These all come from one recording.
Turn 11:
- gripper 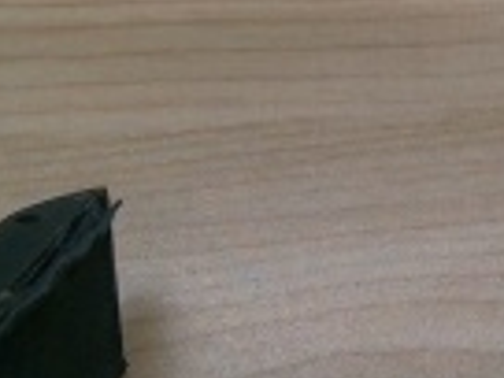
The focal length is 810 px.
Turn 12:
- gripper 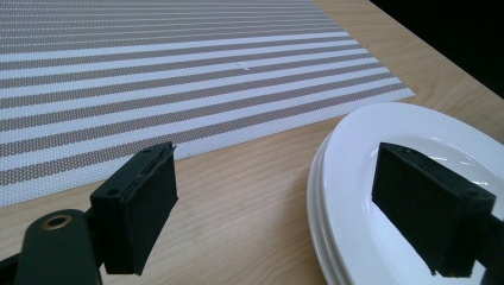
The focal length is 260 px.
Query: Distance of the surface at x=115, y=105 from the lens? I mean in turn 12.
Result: 8.4 inches.
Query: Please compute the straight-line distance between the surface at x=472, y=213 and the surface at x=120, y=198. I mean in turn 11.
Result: 2.0 inches.
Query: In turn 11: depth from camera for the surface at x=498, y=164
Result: 4.5 inches.
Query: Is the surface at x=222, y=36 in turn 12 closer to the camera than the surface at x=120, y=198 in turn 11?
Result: No.
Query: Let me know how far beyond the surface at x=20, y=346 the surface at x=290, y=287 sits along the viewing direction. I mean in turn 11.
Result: 1.5 inches.
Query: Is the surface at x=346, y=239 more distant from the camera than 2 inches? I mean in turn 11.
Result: Yes.
